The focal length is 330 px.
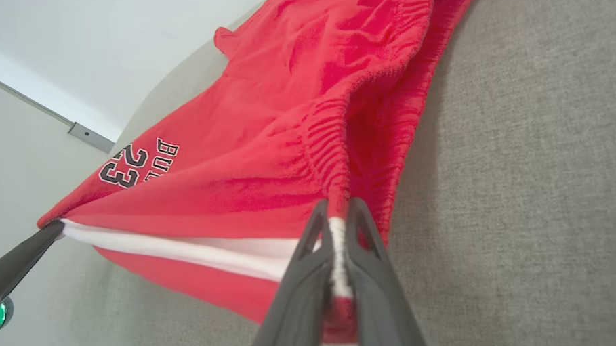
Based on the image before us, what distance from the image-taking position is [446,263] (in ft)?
0.403

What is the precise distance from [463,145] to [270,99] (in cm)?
14.5

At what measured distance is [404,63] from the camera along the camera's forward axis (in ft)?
0.534

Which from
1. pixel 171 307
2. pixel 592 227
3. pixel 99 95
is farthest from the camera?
pixel 99 95

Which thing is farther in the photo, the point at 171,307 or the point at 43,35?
the point at 43,35

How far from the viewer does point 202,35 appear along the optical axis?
749mm

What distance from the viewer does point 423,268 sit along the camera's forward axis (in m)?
0.128

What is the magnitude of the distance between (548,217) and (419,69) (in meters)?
0.096

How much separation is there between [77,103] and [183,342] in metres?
1.035

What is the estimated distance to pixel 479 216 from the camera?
0.122 metres

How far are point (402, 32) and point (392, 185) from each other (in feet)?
0.284

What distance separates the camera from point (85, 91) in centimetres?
97.3

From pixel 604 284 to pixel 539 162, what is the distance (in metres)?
0.048

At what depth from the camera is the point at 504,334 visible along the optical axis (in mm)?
101

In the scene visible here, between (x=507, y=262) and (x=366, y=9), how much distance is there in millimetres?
162

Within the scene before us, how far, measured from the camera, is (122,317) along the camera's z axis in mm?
279

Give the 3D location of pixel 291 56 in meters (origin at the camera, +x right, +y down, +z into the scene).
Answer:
(-0.010, -0.081, 0.242)

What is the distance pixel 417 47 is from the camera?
165mm

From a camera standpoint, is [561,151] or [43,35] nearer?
[561,151]

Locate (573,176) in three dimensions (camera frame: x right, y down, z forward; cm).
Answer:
(9.4, 0.1, 10.7)

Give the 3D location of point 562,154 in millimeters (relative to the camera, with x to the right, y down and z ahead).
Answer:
(94, -7, 112)

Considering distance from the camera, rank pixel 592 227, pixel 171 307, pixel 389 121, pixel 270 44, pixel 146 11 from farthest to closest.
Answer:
pixel 146 11
pixel 270 44
pixel 171 307
pixel 389 121
pixel 592 227

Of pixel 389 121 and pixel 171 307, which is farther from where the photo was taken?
pixel 171 307
